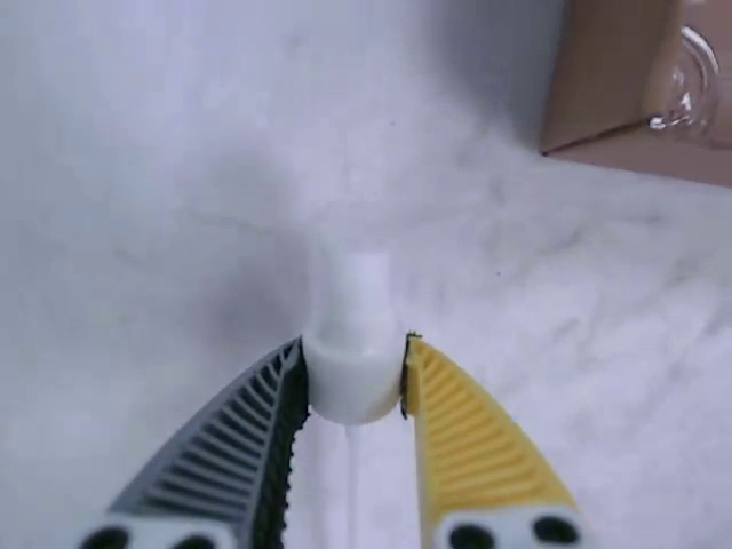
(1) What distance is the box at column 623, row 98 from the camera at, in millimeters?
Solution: It's 100 mm away.
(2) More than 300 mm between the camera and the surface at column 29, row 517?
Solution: no
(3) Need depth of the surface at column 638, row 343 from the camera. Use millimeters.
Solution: Maybe 150 mm.
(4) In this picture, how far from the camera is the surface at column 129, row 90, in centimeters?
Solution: 13.5 cm from the camera.
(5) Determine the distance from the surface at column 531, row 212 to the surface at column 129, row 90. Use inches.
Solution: Somewhere around 4.4 in.
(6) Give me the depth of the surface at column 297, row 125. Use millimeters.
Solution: About 139 mm.
